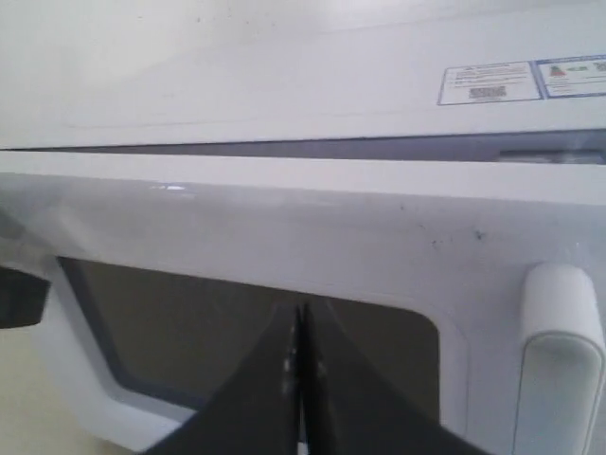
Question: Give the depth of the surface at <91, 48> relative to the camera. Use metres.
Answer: 0.587 metres.

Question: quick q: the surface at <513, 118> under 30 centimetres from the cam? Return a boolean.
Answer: True

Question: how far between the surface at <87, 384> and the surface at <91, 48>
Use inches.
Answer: 16.5 inches.

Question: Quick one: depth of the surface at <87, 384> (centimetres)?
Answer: 34.5 centimetres.

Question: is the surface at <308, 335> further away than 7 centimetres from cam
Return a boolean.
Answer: True

